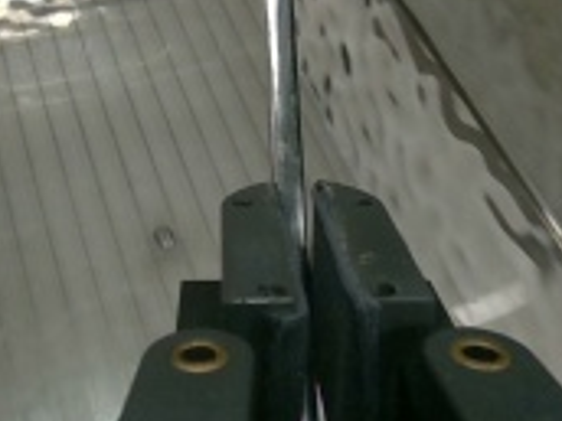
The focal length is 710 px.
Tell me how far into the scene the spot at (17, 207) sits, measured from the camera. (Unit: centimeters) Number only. 23.4
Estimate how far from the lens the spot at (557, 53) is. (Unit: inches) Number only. 9.0
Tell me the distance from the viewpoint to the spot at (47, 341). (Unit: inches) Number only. 8.4
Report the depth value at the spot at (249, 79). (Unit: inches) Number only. 10.9
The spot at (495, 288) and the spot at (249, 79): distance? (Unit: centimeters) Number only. 12.9
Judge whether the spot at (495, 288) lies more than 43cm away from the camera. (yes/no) no
